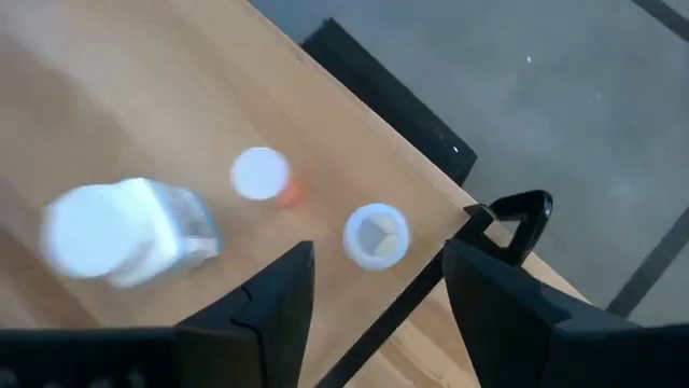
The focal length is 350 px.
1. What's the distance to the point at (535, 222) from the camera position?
It's roughly 1.1 ft from the lens.
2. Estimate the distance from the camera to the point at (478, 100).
It's roughly 4.1 ft from the lens.
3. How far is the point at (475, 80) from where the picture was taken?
Approximately 4.1 ft.
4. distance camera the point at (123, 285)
About 0.5 ft.
